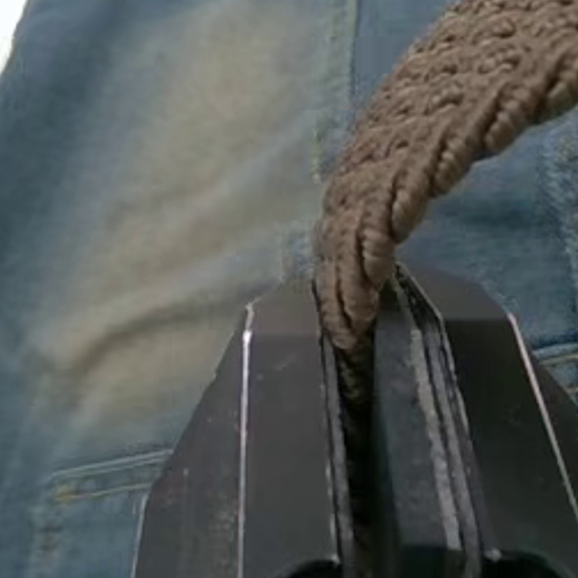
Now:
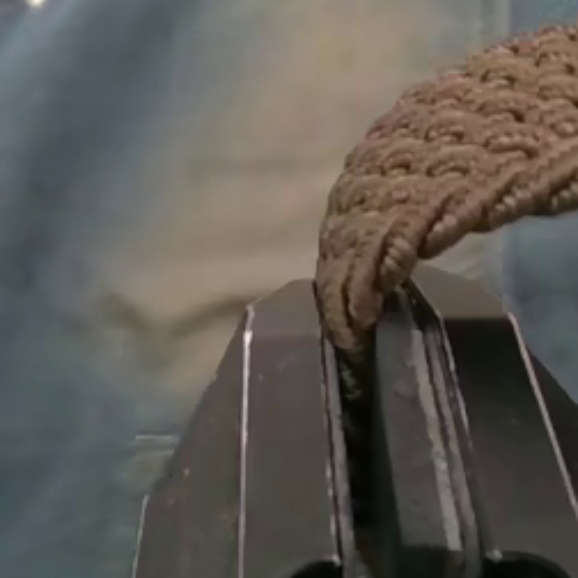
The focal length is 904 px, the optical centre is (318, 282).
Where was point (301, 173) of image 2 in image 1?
[185, 198]
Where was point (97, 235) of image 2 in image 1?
[24, 295]
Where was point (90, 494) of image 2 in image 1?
[12, 532]
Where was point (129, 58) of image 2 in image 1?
[54, 127]
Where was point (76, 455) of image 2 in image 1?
[3, 499]
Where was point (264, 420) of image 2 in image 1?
on the gripper
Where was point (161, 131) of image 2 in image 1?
[78, 188]
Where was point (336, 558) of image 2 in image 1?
on the gripper
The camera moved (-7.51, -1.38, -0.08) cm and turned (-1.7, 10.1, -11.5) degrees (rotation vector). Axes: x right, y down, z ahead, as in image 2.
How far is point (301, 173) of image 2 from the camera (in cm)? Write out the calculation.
Match in image 1: (185, 198)
Lens distortion: small
Corrected for the turn = (185, 198) rotated by (1.7, -10.1, 11.5) degrees = (40, 125)
Disparity in x = 40 - 301 = -261 px
Pixels from centre = 40 - 318 = -278 px
Depth = (focal length × move right - pixels from centre × move ahead) / disparity = (904 × (-7.51) - (-278) × (-0.08)) / (-261) = (-6789.04 - 22.24) / (-261) = -6811.28 / (-261) = 26.1 cm
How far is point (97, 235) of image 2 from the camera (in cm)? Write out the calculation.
Match in image 1: (24, 295)
Lens distortion: small
Corrected for the turn = (24, 295) rotated by (1.7, -10.1, 11.5) degrees = (-158, 188)
Disparity in x = -158 - 97 = -255 px
Pixels from centre = -158 - 318 = -476 px
Depth = (focal length × move right - pixels from centre × move ahead) / disparity = (904 × (-7.51) - (-476) × (-0.08)) / (-255) = (-6789.04 - 38.08) / (-255) = -6827.12 / (-255) = 26.8 cm
